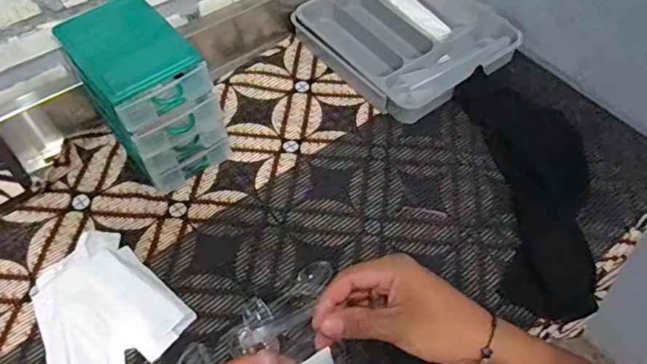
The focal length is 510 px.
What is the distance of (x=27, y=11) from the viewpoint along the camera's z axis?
2.466 feet

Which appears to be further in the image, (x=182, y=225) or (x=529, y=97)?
(x=529, y=97)

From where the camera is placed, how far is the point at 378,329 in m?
0.377

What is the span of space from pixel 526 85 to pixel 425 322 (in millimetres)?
694

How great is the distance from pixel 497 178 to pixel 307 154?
0.320 metres

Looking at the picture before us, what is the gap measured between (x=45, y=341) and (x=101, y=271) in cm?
10.5

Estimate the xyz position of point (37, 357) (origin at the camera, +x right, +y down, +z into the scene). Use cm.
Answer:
(-36.1, 22.2, 68.7)

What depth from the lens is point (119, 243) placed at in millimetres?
769

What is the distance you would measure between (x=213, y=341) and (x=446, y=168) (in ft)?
1.466

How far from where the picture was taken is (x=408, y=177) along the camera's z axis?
2.752 feet

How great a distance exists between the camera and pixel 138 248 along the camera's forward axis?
0.777 metres

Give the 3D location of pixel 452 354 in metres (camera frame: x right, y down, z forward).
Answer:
(0.097, 0.128, 0.374)

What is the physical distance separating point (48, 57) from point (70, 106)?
93 millimetres

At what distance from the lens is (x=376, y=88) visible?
0.898 metres

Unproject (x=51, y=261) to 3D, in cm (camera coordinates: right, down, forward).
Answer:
(-38.5, 11.3, 77.0)

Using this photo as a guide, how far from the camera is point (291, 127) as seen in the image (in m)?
0.906

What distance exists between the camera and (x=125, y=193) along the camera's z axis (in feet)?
2.723

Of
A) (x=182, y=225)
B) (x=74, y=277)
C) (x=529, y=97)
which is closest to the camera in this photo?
(x=74, y=277)

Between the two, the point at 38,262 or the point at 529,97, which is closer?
the point at 38,262

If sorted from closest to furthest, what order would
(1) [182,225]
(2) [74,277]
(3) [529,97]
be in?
(2) [74,277] < (1) [182,225] < (3) [529,97]

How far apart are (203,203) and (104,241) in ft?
0.481

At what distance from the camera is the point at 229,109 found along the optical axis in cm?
92.9
